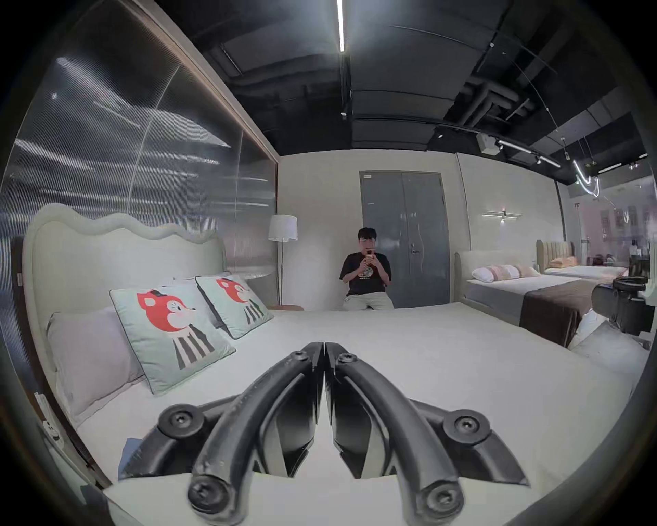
Out of the point at (484, 154) and the point at (281, 342), the one further from the camera is the point at (484, 154).
Looking at the point at (239, 192) and the point at (273, 191), what sits nearer the lens is the point at (239, 192).
The range from the camera to the point at (498, 268) is 226 centimetres.
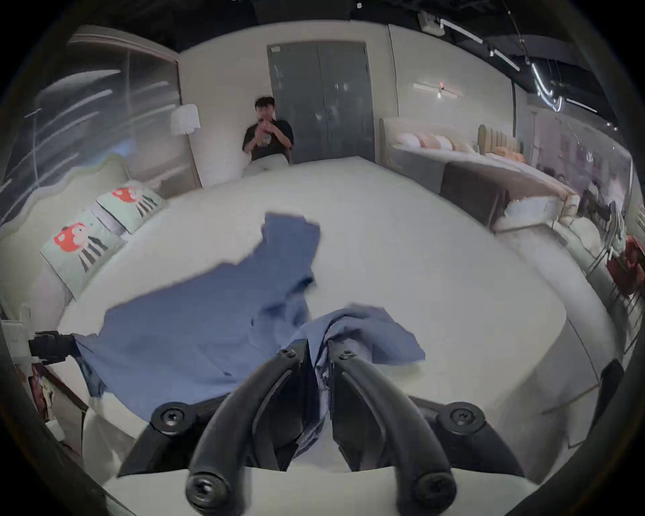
Out of the point at (345, 128) and the point at (441, 277), the one further from the camera is the point at (345, 128).
Looking at the point at (202, 117) and the point at (170, 326), what sits nearer the lens is the point at (170, 326).
The range from the camera to the point at (332, 111) is 227 centimetres.
